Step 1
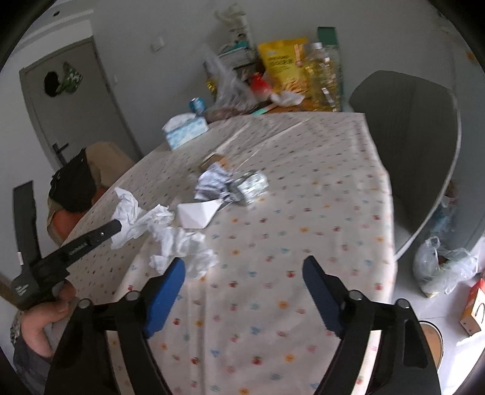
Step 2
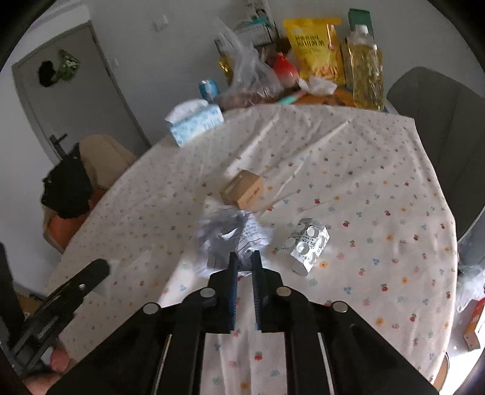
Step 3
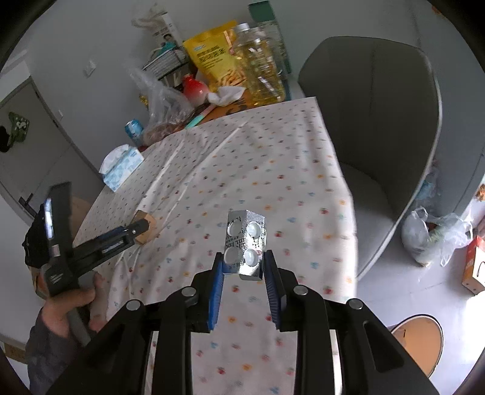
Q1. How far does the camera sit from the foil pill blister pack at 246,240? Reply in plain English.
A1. The camera depth at the foil pill blister pack at 246,240 is 12.0 cm.

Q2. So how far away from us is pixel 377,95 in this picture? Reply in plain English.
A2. In camera coordinates, pixel 377,95 has a depth of 35.6 cm.

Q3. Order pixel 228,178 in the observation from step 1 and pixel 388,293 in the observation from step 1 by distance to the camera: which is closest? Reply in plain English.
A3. Looking at pixel 228,178 in the observation from step 1 and pixel 388,293 in the observation from step 1, the camera sits closer to pixel 388,293 in the observation from step 1.

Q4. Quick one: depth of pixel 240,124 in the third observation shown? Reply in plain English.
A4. Pixel 240,124 in the third observation shown sits 39.2 cm from the camera.

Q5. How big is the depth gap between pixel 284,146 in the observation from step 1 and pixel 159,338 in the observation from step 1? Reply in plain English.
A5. Subtracting the depth of pixel 159,338 in the observation from step 1 from that of pixel 284,146 in the observation from step 1 gives 22.0 cm.

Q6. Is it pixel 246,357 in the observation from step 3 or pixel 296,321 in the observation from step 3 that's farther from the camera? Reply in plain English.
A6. Of pixel 246,357 in the observation from step 3 and pixel 296,321 in the observation from step 3, the one with the larger depth is pixel 246,357 in the observation from step 3.

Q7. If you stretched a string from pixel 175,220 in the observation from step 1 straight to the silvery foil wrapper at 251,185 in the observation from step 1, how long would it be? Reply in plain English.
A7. The real-world distance between pixel 175,220 in the observation from step 1 and the silvery foil wrapper at 251,185 in the observation from step 1 is approximately 13.0 cm.

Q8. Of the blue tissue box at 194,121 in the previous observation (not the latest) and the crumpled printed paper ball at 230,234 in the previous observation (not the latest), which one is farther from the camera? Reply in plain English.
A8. Depth comparison of the crumpled printed paper ball at 230,234 in the previous observation (not the latest) and the blue tissue box at 194,121 in the previous observation (not the latest): the farther is the blue tissue box.

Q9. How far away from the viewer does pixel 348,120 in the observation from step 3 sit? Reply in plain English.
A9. The distance from the camera to pixel 348,120 in the observation from step 3 is 48.3 cm.

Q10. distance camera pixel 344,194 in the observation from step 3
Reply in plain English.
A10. Pixel 344,194 in the observation from step 3 is at a depth of 19.9 cm.

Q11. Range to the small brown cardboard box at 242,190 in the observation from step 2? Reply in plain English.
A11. The distance between the lens and the small brown cardboard box at 242,190 in the observation from step 2 is 21.6 cm.

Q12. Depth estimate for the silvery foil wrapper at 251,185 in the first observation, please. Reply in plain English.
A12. Seen from the camera, the silvery foil wrapper at 251,185 in the first observation lies at a depth of 24.6 cm.

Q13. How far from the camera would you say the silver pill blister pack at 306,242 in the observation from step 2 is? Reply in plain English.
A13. The z-distance from the camera to the silver pill blister pack at 306,242 in the observation from step 2 is 14.4 cm.

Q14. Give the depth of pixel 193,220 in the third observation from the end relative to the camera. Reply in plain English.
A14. From the lens, pixel 193,220 in the third observation from the end is about 24.5 cm away.

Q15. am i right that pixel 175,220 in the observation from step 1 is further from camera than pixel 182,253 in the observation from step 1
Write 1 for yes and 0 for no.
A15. 1

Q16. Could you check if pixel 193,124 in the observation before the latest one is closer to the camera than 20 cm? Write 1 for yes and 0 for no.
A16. 0

